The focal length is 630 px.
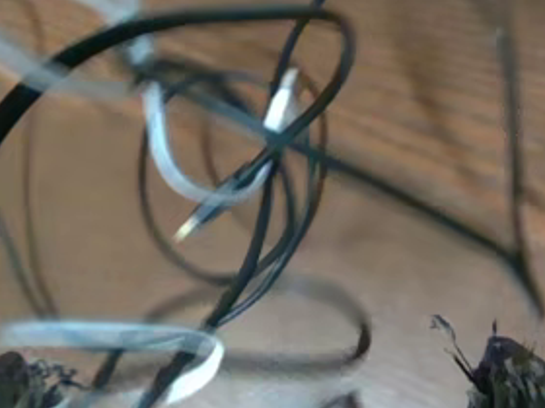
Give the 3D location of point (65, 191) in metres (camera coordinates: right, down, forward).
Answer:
(-0.145, -0.009, 0.435)

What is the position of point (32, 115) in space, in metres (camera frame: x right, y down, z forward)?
(-0.180, -0.066, 0.461)

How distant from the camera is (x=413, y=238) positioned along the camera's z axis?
0.341 meters

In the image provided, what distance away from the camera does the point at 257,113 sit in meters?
0.391

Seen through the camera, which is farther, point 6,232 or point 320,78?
point 6,232

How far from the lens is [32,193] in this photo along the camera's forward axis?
0.446 m

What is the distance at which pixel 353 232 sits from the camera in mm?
354

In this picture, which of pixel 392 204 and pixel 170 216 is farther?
pixel 170 216

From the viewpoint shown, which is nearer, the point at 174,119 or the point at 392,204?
the point at 392,204

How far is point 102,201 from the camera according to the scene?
0.422 metres

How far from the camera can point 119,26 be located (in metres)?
0.446

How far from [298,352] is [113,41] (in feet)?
0.834

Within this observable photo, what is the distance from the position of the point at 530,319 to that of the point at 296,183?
142 mm

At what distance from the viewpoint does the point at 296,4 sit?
39.6 centimetres

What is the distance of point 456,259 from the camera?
1.086 ft

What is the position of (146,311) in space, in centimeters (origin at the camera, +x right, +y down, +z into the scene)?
(-7.8, 6.7, 39.2)

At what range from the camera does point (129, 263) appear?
1.326ft

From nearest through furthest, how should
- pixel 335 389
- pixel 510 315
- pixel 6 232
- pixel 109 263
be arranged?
pixel 510 315 < pixel 335 389 < pixel 109 263 < pixel 6 232

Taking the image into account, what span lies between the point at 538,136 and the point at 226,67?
0.191m

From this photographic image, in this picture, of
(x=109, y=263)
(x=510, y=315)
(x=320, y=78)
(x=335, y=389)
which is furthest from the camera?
(x=109, y=263)

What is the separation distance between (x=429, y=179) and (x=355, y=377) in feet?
0.369

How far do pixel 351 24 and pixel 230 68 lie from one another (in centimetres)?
8.1

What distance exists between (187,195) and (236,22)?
0.119 metres
